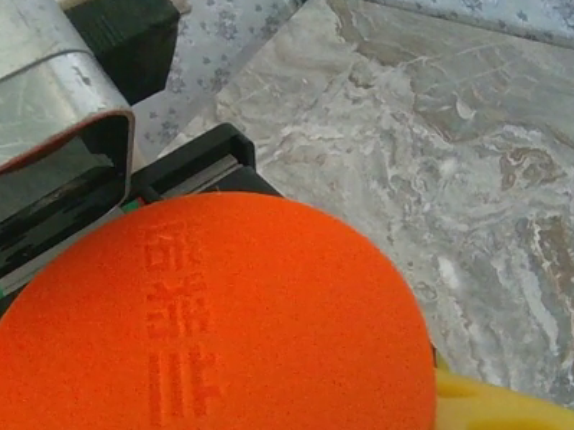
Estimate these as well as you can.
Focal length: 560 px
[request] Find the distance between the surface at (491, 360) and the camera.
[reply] Approx. 17.7 in.
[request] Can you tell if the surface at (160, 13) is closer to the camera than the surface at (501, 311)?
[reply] Yes.
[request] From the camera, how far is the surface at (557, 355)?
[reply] Approx. 17.0 in.
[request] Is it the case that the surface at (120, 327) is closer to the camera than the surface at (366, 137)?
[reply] Yes.
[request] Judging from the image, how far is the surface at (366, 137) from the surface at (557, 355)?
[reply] Approx. 11.3 in.
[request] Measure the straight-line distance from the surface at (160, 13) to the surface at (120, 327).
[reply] Approx. 1.7 in.
